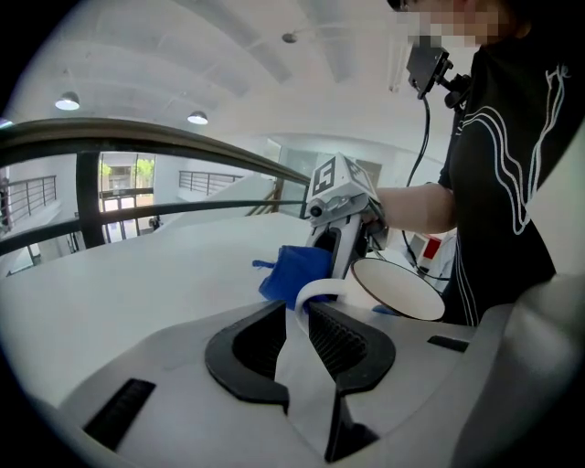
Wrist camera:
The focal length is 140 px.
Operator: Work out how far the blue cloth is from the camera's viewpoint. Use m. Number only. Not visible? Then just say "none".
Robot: 0.12
